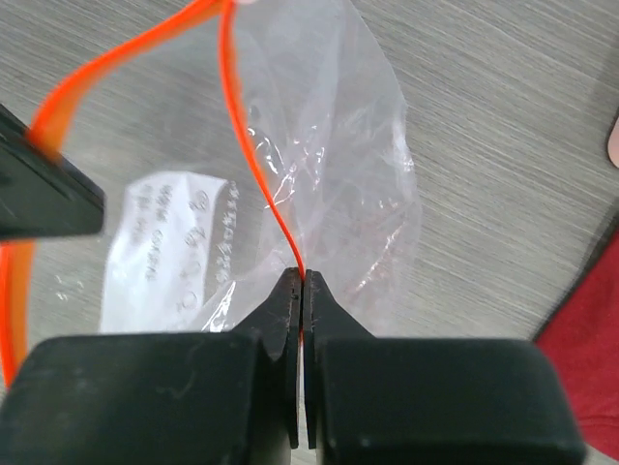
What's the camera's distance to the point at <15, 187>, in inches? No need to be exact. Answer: 5 inches.
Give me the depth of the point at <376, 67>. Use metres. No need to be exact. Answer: 0.33 metres.
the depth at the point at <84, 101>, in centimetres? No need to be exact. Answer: 33 centimetres.
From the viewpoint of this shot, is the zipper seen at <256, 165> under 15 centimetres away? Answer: Nope.
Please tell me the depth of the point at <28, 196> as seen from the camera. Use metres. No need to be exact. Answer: 0.13 metres.
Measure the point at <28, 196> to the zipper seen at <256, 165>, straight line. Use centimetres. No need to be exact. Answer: 21 centimetres.
